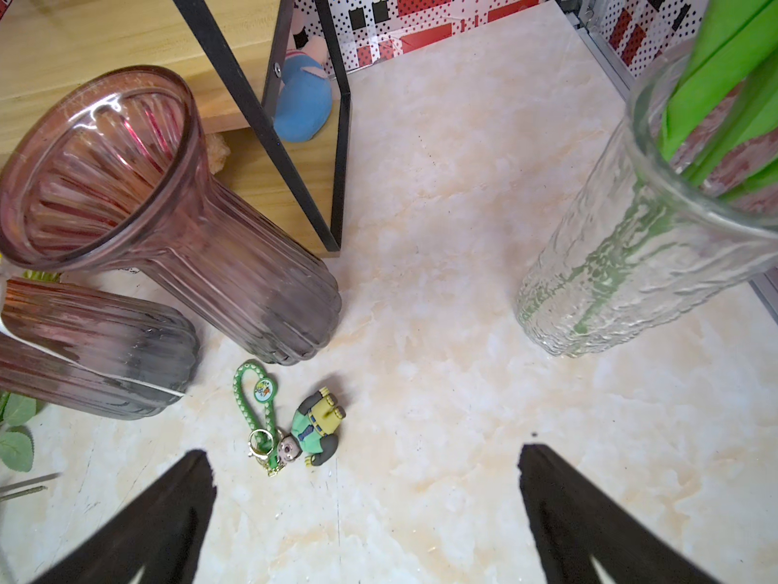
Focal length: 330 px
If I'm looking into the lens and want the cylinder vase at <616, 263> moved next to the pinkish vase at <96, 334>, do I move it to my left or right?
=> Right.
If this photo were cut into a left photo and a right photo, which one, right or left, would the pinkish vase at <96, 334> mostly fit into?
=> Left.
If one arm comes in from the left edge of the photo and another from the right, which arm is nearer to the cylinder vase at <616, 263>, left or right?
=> Right.
